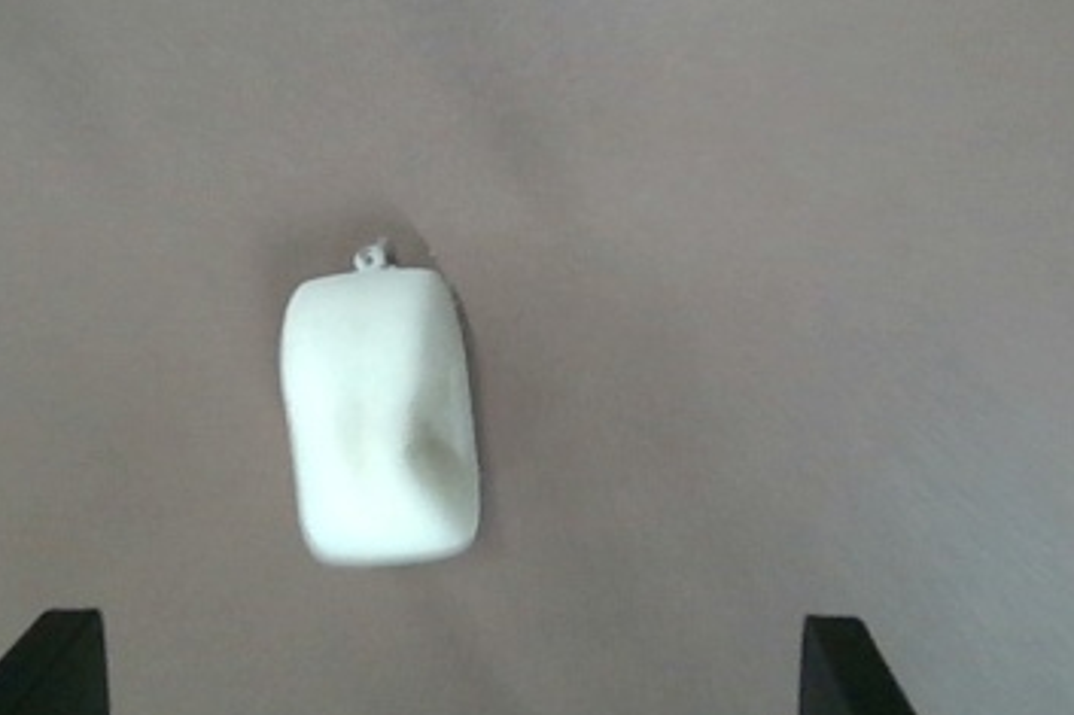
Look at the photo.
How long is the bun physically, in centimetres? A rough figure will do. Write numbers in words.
seven centimetres
